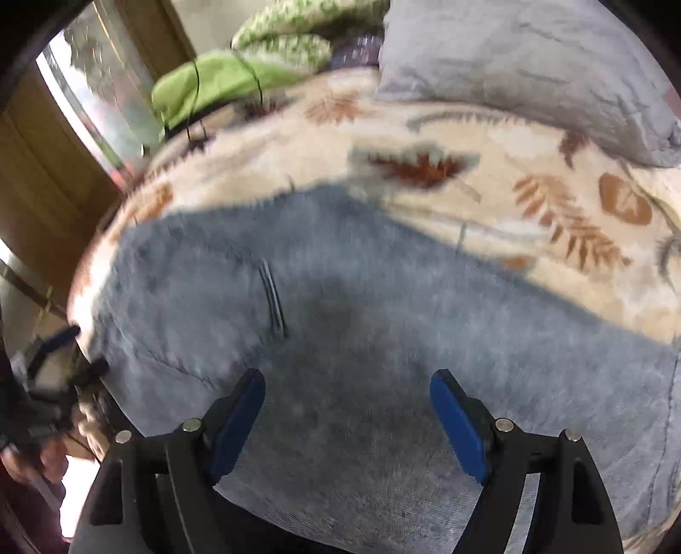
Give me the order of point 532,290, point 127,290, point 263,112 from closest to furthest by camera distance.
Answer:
point 532,290, point 127,290, point 263,112

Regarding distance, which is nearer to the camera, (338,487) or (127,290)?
(338,487)

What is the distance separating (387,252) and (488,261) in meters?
0.077

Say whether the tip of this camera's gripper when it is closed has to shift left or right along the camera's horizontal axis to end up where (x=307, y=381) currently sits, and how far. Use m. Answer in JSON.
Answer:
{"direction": "left", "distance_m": 0.023}

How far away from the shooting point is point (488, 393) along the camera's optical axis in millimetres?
125

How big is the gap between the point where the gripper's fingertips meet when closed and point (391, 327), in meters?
0.043

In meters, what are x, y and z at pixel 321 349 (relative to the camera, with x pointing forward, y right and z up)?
(0.155, -0.014, -0.029)

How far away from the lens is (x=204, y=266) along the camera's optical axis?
182 mm

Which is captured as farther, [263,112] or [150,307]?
[263,112]

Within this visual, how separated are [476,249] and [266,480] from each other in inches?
8.79

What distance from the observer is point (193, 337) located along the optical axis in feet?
0.535

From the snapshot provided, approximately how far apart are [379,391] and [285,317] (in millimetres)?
75

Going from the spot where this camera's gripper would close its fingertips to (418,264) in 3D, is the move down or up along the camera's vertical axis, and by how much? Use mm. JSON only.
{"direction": "up", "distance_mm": 62}

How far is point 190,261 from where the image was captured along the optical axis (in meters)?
0.183

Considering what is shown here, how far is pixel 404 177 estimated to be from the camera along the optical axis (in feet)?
0.789

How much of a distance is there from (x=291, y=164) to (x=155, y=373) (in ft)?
0.872

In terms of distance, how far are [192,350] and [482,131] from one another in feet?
1.363

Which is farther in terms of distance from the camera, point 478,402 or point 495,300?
point 495,300

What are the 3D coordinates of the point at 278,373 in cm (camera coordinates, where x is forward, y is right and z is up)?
(15.3, -4.1, -4.5)

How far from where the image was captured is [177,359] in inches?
6.34

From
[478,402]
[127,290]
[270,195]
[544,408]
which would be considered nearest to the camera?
[478,402]

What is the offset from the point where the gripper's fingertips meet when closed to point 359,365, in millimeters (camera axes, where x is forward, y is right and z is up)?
(19, 7, -1)

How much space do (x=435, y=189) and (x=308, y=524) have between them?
0.286 metres

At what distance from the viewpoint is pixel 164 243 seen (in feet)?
0.635

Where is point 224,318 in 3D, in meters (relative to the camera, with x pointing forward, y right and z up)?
(0.167, -0.083, -0.012)

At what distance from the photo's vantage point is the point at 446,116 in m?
0.300

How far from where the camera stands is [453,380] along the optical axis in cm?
9.6
